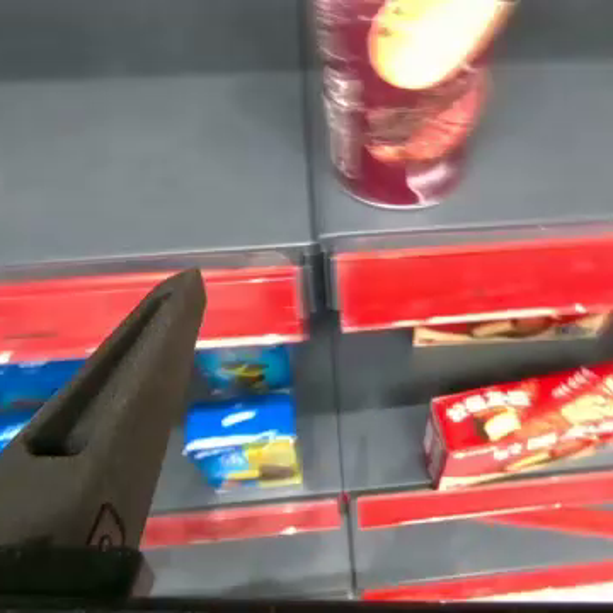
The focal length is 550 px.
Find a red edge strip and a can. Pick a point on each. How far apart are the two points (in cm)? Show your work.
Red edge strip: at (292, 518), depth ≈ 59.7 cm
Can: at (402, 48), depth ≈ 19.9 cm
Difference in the image plane ≈ 33.8 cm
Depth difference = 59.7 - 19.9 = 39.8 cm
Straight-line distance = √(difference in the image plane² + depth difference²) = √(33.8² + 39.8²) = 52.2 cm
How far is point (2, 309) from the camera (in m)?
0.254
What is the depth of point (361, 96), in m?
0.220
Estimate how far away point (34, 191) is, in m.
0.290
